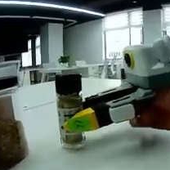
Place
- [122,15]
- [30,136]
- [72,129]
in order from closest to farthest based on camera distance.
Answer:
1. [72,129]
2. [30,136]
3. [122,15]

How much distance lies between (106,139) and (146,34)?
4.951 meters

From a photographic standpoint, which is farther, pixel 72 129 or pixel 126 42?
pixel 126 42

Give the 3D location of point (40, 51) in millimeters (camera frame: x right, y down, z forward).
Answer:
(-1801, -1350, 6712)

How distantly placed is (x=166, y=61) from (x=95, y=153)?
167mm

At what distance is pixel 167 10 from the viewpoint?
4127 mm

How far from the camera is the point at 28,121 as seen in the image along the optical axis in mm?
406

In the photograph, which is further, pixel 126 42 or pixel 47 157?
pixel 126 42

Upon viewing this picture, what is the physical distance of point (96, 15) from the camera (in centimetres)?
565.4

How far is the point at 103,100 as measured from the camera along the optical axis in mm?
277

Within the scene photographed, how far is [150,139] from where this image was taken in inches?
10.32

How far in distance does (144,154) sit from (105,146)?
0.209ft

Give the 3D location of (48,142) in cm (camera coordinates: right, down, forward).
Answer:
(-6.5, 9.7, 28.2)

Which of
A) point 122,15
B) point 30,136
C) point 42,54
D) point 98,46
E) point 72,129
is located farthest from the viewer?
point 42,54

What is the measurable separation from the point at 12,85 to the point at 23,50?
349.5 centimetres

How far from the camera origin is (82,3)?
4.578 metres

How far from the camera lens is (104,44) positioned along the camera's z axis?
584.4cm

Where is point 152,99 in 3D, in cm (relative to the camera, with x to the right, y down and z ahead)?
(9.1, 1.8, 22.2)

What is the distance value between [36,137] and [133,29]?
17.563ft

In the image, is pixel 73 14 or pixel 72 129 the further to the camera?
pixel 73 14

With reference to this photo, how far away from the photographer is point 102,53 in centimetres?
592.1

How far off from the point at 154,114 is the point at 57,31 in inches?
268.89

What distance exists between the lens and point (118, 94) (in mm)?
275
